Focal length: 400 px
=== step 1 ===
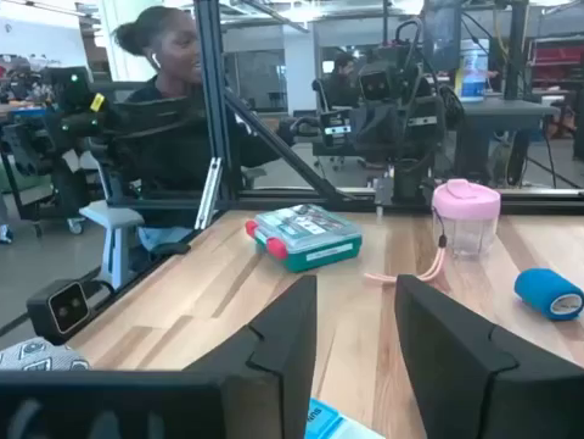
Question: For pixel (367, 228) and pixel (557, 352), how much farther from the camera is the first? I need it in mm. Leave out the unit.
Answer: 325

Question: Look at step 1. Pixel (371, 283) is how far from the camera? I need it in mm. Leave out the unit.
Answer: 494

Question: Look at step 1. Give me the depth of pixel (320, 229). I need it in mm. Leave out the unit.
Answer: 552

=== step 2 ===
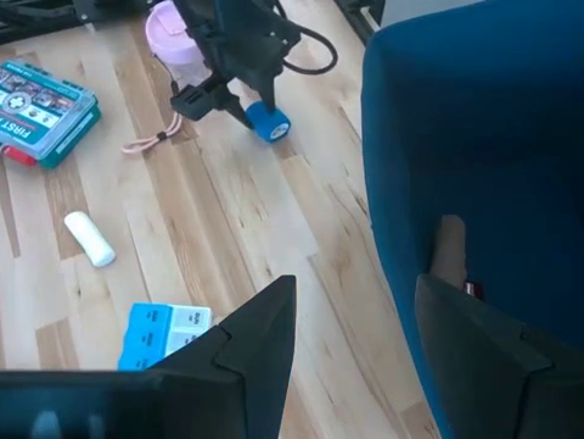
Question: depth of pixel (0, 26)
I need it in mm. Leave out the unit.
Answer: 670

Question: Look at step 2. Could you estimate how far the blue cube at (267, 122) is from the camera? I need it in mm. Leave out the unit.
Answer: 569

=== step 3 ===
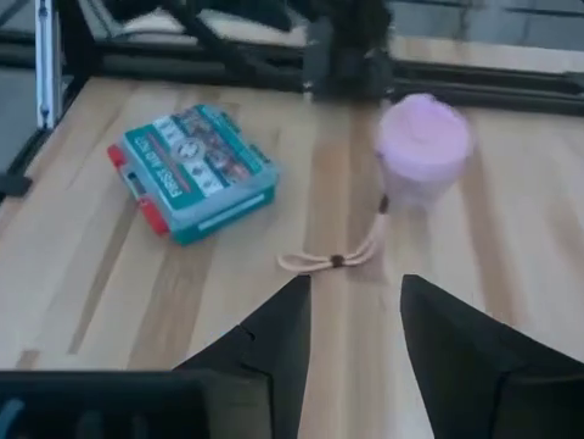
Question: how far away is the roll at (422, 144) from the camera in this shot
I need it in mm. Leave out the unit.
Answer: 371

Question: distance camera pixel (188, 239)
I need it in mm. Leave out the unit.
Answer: 392

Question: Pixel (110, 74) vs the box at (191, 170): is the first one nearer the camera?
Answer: No

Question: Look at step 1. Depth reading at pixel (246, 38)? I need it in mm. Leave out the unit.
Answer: 3798

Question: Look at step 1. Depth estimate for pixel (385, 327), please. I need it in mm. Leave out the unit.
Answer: 405

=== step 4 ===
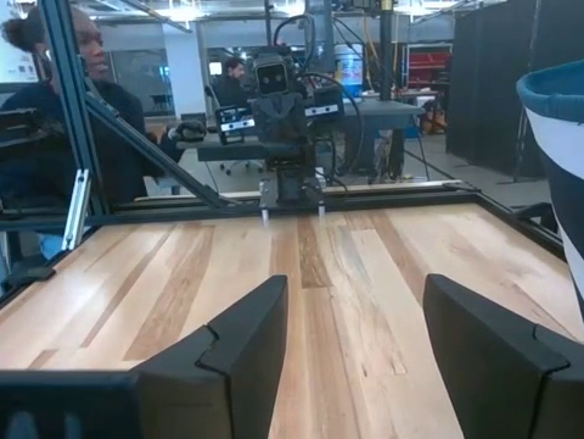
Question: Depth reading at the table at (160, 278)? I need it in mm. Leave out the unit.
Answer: 544

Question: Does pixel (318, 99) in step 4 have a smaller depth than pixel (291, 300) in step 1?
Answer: No

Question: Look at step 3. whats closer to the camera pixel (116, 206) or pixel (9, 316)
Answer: pixel (9, 316)

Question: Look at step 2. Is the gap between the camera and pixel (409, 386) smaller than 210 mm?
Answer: No

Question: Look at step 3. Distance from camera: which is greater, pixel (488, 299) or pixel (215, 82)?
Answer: pixel (215, 82)

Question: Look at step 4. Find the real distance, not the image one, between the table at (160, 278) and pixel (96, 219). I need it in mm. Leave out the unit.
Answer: 292

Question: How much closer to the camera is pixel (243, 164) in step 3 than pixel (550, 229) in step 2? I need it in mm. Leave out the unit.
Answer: 93

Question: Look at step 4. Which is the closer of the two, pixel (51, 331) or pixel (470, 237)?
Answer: pixel (51, 331)

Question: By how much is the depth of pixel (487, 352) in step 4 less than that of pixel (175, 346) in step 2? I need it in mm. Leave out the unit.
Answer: 371

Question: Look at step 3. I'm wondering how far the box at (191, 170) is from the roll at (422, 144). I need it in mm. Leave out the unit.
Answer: 228

